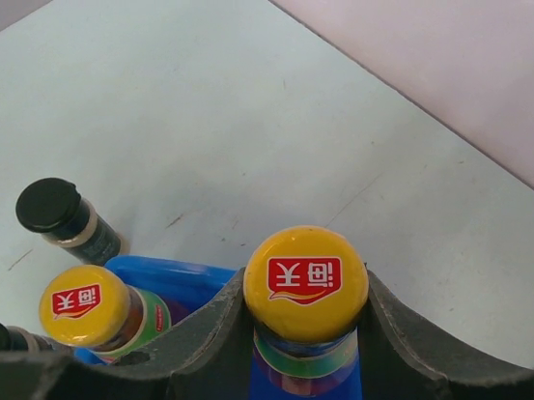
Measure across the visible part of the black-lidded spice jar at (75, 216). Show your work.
True size: about 3.9 cm
Edge pixels: (59, 245), (86, 200)
Size in pixels = sqrt((86 - 59)^2 + (245 - 200)^2) = 52 px
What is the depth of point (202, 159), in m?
0.419
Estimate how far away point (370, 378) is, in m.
0.109
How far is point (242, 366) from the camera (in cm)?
10.0
